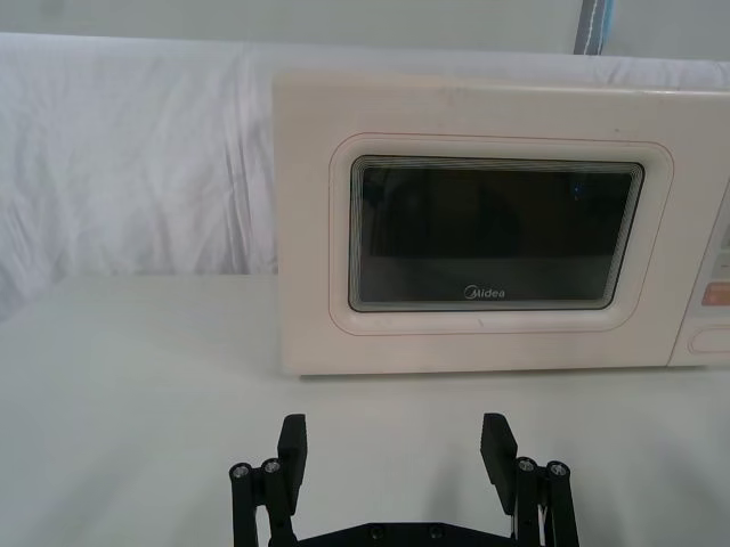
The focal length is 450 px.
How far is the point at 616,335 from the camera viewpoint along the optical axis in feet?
1.307

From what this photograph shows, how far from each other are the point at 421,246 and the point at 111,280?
46.6cm

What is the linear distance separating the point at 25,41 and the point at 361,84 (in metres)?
0.560

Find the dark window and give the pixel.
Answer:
(491,234)

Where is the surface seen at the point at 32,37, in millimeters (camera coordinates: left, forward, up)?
(442, 591, 314)

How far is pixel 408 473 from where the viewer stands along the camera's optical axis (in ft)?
1.022

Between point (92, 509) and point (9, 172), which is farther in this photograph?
point (9, 172)

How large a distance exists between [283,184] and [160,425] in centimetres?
21.4

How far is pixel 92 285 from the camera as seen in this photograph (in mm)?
594

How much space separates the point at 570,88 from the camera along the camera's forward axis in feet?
1.036

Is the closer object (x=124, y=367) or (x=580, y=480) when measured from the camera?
(x=580, y=480)

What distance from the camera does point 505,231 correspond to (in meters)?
0.357

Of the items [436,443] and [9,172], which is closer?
[436,443]

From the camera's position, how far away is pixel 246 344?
46.6cm

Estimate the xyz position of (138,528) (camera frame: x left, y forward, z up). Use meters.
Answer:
(0.139, 0.272, -0.154)

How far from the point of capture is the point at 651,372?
1.389 ft

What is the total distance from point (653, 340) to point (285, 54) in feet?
1.809

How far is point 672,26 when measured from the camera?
0.873 m
